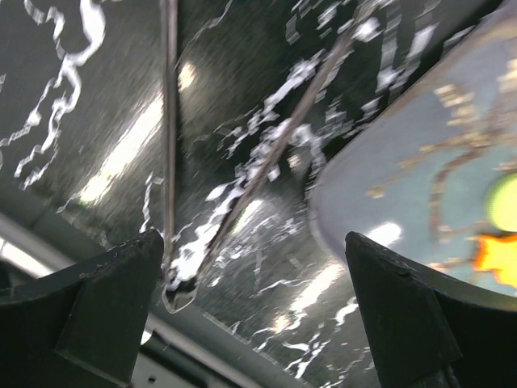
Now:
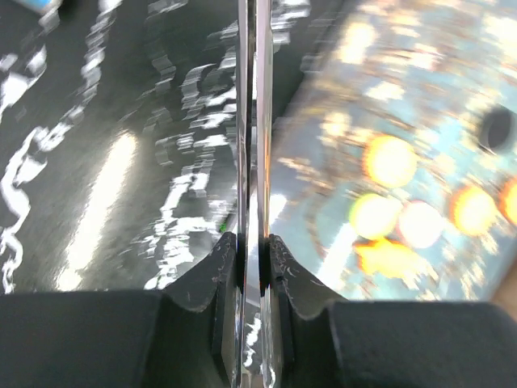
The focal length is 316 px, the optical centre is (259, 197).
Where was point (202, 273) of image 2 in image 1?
on the gripper
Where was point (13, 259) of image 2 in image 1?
[66, 104]
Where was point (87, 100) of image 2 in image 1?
out of view
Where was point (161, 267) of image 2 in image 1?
[236, 178]
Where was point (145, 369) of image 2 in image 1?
on the gripper
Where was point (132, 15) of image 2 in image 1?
out of view
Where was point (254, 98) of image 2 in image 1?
moved
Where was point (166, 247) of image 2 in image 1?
[251, 154]
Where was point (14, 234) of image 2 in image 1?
[76, 71]
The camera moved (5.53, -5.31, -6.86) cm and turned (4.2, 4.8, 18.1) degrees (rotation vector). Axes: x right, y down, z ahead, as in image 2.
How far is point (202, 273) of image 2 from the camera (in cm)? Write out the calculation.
In image 1: it moves with the camera, so can't triangulate
Depth ≈ 9.1 cm
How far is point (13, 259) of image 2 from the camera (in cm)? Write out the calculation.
In image 1: (66, 104)
Lens distortion: small
With the camera's turn undone = (66, 104) rotated by (-4.2, -4.8, -18.1) degrees = (13, 195)
Parallax in y = 195 − 259 = -64 px
Pixels from centre = 195 − 197 = -2 px
Depth = (focal length × move down − pixels from centre × move ahead) / parallax = (316 × (-5.31) − (-2) × (-6.86)) / (-64) = (-1677.96 − 13.72) / (-64) = -1691.68 / (-64) = 26.4 cm
